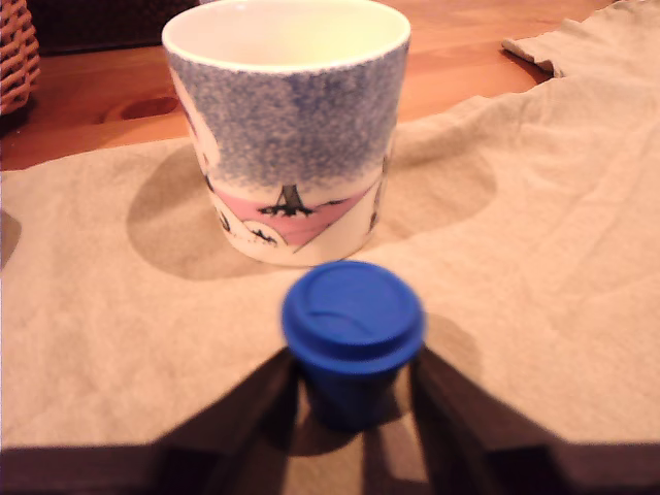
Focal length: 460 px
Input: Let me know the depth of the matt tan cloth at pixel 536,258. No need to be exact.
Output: 18 centimetres
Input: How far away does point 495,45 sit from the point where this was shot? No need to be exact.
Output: 39 centimetres
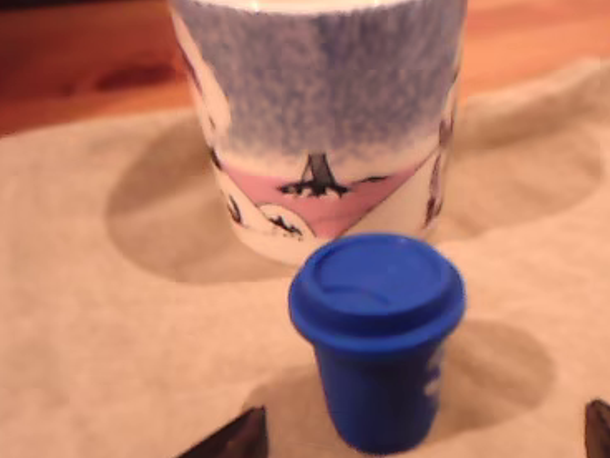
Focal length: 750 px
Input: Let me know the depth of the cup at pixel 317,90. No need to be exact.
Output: 18 centimetres
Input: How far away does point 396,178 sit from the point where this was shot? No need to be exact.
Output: 20 centimetres
